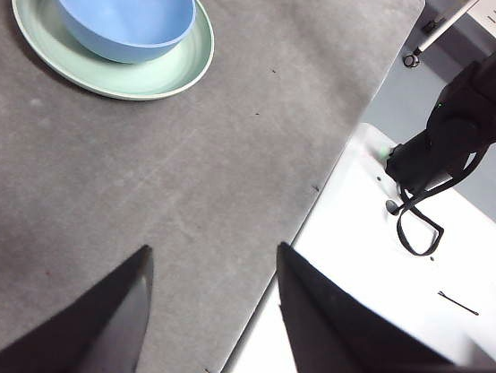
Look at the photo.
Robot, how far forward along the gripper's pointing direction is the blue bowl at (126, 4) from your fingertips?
36.7 centimeters forward.
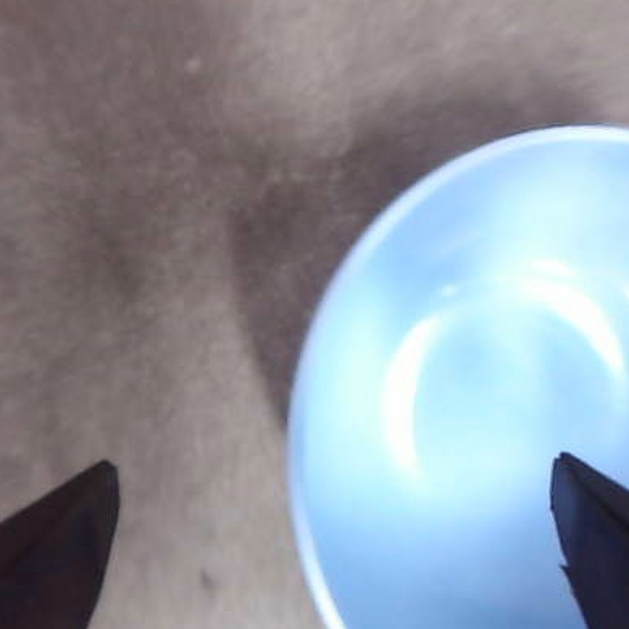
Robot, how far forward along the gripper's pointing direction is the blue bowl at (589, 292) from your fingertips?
7.8 centimeters forward.
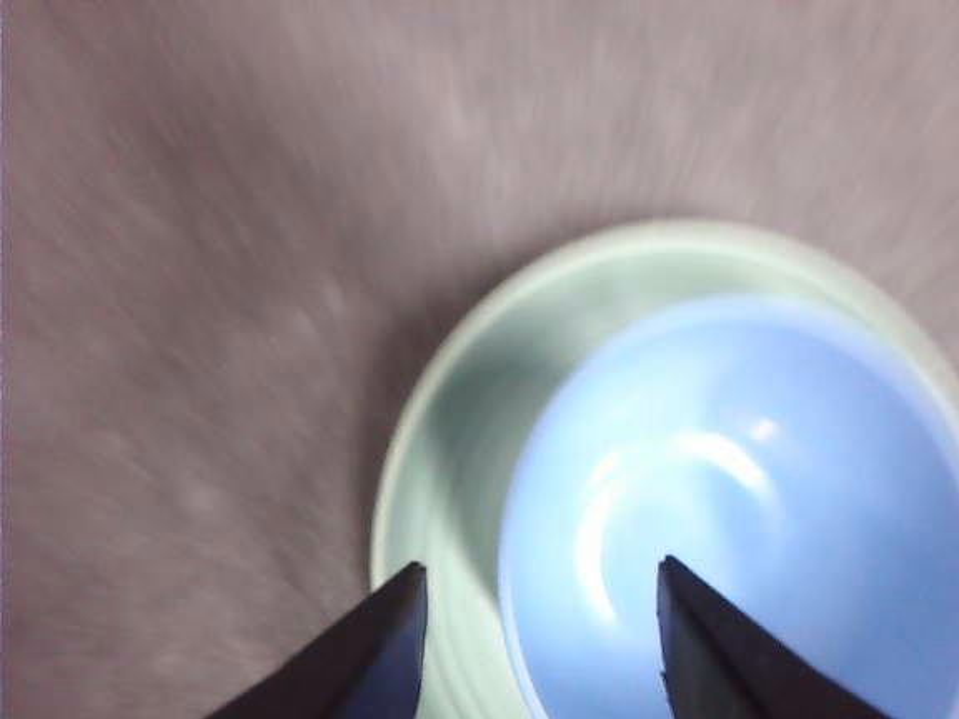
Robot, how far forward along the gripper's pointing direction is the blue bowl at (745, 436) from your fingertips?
12.5 centimeters forward.
